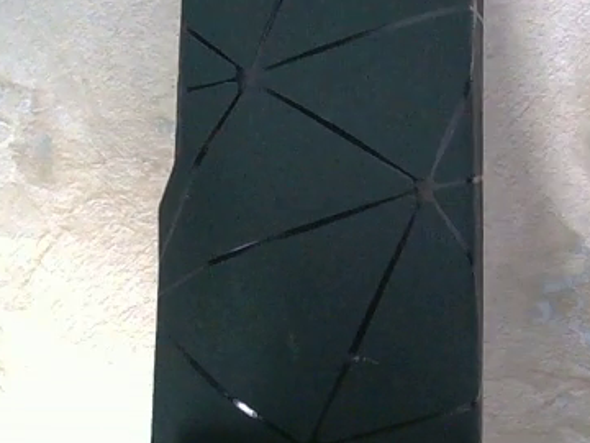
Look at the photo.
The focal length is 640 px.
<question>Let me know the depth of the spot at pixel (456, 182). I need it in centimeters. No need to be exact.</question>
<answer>approx. 9 cm</answer>
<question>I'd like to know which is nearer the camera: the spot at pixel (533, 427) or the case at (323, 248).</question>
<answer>the case at (323, 248)</answer>
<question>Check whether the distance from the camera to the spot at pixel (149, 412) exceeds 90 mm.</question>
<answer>yep</answer>
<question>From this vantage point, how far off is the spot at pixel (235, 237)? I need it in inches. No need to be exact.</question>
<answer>approx. 4 in</answer>
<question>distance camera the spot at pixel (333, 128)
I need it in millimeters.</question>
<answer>approx. 97 mm</answer>
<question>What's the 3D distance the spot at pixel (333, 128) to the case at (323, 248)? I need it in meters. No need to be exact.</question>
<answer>approx. 0.02 m</answer>
